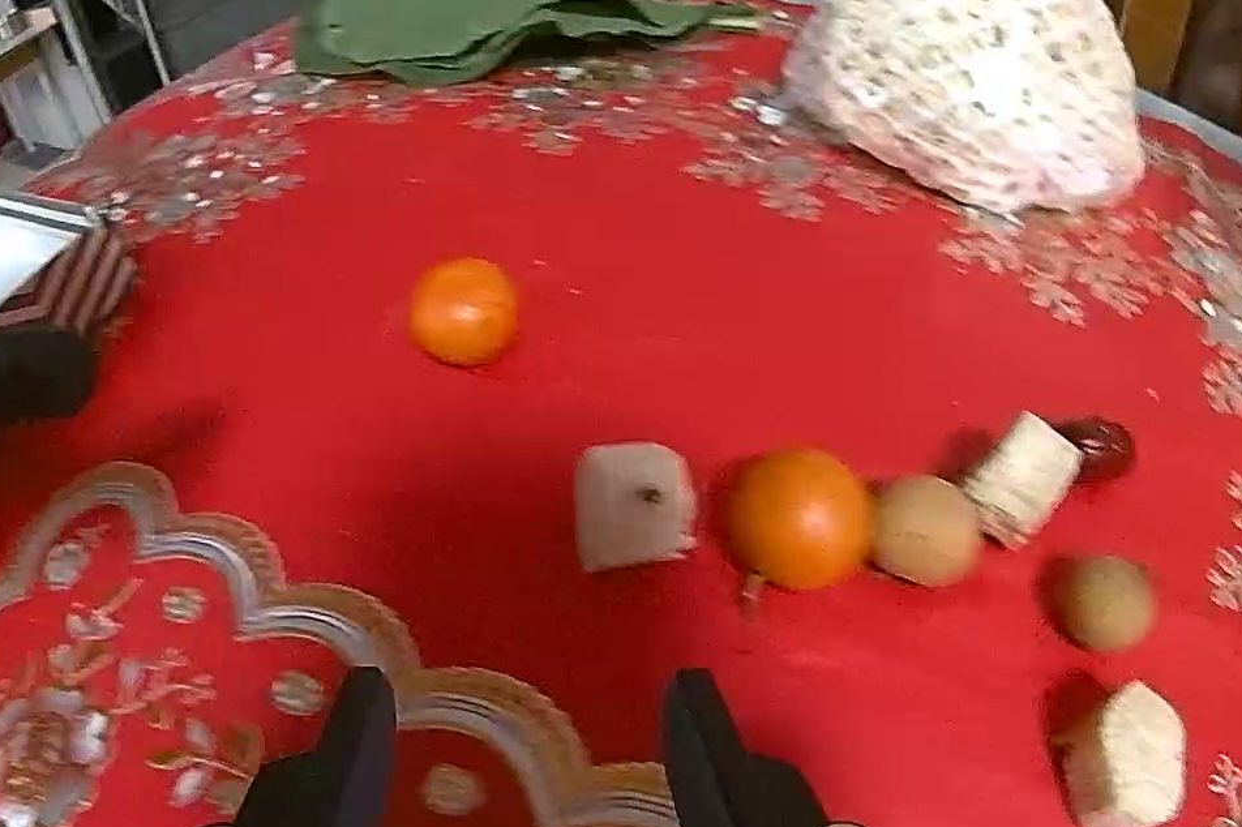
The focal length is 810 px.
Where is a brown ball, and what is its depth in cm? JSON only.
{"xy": [925, 525], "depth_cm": 16.5}
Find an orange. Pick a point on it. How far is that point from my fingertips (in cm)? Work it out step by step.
Where the fingertips would meet: pixel (521, 709), depth: about 12.9 cm
Orange: pixel (461, 318), depth: about 22.5 cm
Ahead = object depth - fingertip depth = 22.5 - 12.9 = 9.6 cm
Right of the fingertips: about -1.6 cm
Down from the fingertips: about -8.4 cm
Distance = sqrt(ahead^2 + right^2 + down^2) = sqrt(9.6^2 + (-1.6)^2 + (-8.4)^2) = 12.9 cm
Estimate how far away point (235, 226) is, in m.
0.314
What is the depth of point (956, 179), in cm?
26.2
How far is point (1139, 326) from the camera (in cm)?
22.6
